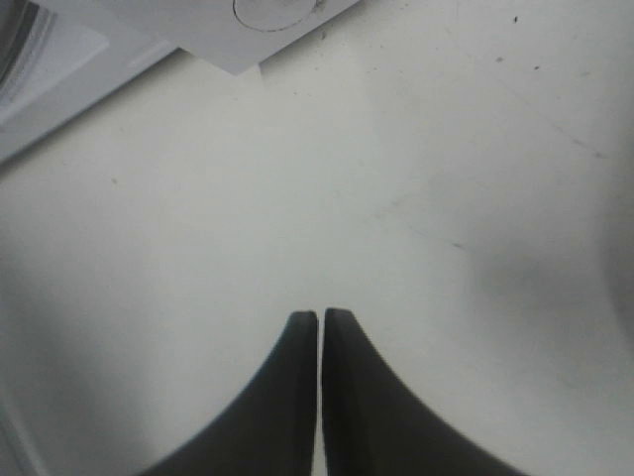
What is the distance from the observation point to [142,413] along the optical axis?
27.6 centimetres

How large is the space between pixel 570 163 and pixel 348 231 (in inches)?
3.70

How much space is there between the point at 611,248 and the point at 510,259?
0.034 meters

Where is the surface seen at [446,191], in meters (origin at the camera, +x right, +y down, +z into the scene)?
(0.054, -0.011, 0.207)

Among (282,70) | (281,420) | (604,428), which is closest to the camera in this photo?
(281,420)

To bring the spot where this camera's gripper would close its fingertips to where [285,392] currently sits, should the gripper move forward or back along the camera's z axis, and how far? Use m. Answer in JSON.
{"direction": "back", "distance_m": 0.040}

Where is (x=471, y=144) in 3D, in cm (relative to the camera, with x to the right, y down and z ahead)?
(6.3, -3.0, 20.4)

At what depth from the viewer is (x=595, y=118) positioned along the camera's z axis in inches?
7.21

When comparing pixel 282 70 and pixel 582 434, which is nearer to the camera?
pixel 582 434

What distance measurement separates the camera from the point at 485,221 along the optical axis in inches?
7.82

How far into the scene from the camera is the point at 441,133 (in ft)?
0.691

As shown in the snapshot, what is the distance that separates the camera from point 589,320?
0.179 meters

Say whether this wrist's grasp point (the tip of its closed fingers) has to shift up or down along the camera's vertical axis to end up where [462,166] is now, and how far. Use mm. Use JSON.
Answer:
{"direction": "up", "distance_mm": 53}

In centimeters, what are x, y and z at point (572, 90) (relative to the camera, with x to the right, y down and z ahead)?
(9.6, -4.8, 18.8)

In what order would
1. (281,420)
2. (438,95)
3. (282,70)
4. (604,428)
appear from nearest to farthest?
1. (281,420)
2. (604,428)
3. (438,95)
4. (282,70)

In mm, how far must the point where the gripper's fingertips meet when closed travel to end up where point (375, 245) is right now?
105

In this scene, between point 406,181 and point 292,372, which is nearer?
point 292,372

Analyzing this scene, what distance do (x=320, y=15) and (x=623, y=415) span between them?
0.191 metres

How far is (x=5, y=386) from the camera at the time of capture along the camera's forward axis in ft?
1.096

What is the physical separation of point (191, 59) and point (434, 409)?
22.2 cm

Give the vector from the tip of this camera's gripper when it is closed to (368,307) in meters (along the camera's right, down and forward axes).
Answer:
(0.022, 0.008, 0.099)

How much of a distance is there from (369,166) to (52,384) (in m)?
0.247

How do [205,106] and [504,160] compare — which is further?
[205,106]

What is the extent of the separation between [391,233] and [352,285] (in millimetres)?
30

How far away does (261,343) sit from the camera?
24.4 centimetres

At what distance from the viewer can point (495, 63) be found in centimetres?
20.2

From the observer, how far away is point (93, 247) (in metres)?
0.310
